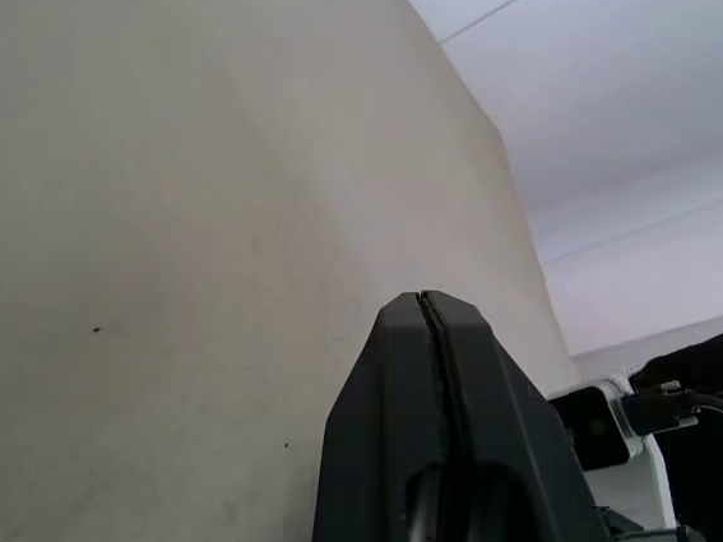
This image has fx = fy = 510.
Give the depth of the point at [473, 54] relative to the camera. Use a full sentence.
The point at [473, 54] lies at roughly 68.7 centimetres from the camera.
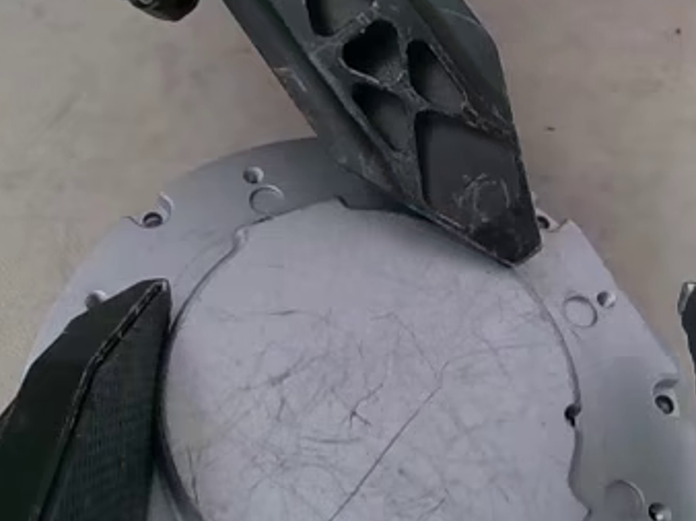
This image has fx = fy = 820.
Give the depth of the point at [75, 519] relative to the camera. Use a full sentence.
The point at [75, 519] lies at roughly 7.3 centimetres from the camera.
